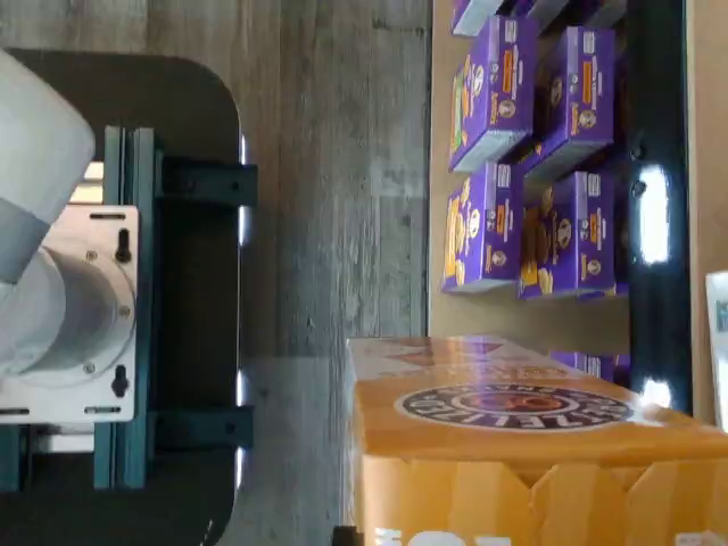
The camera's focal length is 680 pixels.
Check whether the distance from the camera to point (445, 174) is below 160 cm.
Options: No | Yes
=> Yes
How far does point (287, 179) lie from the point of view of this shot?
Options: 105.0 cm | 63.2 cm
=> 105.0 cm
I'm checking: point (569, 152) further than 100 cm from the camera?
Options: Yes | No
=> No
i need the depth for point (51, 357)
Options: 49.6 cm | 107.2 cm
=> 49.6 cm
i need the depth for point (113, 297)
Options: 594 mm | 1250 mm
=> 594 mm
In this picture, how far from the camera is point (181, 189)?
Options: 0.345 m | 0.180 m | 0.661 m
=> 0.661 m
